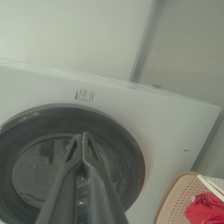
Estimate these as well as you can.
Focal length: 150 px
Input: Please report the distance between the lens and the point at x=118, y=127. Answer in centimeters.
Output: 35.1 centimeters
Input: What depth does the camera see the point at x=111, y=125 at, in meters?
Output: 0.345 meters
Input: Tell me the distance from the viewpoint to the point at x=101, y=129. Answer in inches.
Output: 13.6 inches
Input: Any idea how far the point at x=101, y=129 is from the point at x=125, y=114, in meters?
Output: 0.077 meters
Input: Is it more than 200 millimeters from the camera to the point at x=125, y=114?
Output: yes
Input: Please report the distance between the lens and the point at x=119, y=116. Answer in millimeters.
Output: 388 millimeters
